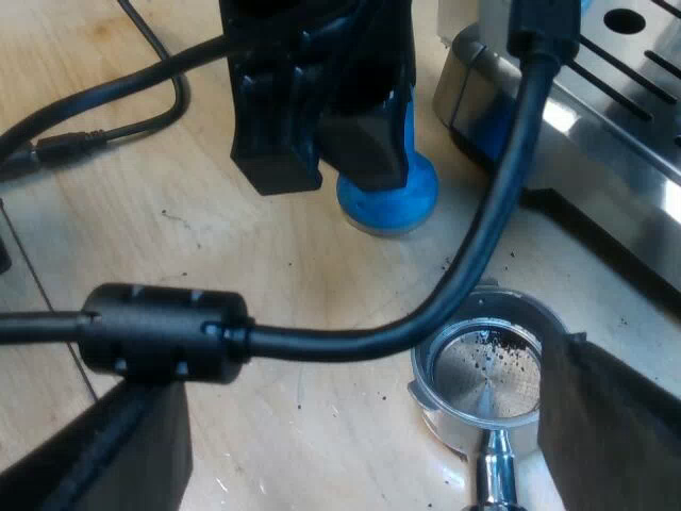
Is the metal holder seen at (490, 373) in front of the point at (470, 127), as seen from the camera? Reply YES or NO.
YES
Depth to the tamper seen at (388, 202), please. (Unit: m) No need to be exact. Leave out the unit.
0.30
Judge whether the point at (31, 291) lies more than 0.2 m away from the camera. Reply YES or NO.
YES
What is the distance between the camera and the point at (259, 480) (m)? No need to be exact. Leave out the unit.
0.26
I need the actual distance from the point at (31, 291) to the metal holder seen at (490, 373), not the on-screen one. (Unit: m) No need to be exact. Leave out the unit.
0.22
